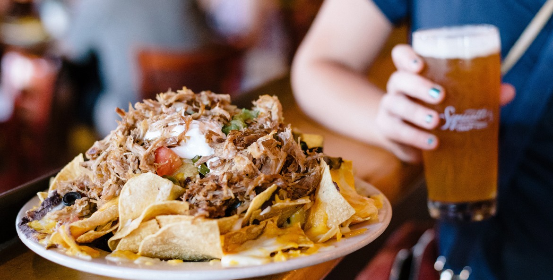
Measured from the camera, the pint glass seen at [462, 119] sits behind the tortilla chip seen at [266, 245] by 4.4 inches.
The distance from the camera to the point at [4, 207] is 20.6 inches.
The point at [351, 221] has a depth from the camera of 19.1 inches.
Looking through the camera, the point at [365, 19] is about 30.3 inches away.
